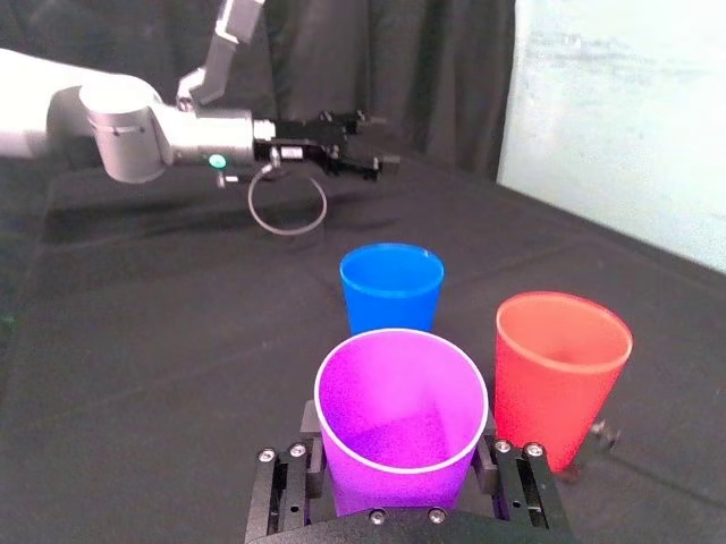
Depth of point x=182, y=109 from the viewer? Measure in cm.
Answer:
41.6 cm.
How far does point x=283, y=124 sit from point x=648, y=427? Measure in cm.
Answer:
41.3 cm.
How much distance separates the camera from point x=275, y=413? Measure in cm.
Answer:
28.3 cm.
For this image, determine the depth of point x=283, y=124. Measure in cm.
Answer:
46.7 cm.
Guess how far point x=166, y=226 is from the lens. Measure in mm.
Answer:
538 mm.
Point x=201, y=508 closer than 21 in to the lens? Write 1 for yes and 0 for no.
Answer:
1
